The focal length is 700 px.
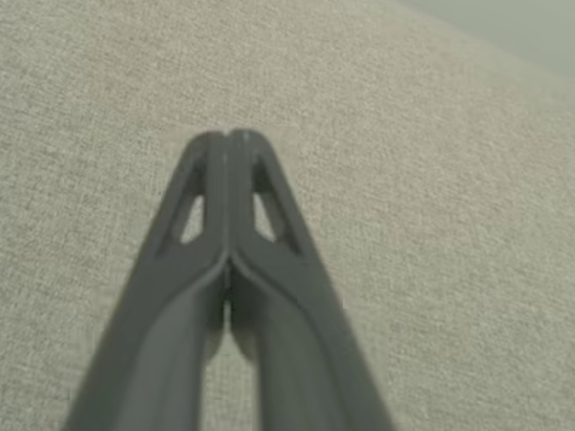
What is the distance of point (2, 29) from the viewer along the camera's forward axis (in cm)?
26.2

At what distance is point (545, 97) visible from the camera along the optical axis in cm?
49.0

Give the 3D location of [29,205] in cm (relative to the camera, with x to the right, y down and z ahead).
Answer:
(-8.3, -0.3, 21.9)

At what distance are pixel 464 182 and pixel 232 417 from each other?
18.7 cm

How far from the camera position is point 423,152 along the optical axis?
34.7 centimetres

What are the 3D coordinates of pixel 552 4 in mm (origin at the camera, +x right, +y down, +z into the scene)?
(326, -260, 862)

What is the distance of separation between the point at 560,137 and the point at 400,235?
195mm

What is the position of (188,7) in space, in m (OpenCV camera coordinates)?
(-0.048, -0.105, 0.338)

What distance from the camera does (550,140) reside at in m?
0.434

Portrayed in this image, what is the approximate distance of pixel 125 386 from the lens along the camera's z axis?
6.6 centimetres

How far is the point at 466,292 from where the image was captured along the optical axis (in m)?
0.295

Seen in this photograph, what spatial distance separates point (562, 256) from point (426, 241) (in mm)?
82

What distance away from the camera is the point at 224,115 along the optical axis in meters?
0.293

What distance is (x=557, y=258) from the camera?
341 mm

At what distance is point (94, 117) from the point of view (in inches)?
10.06
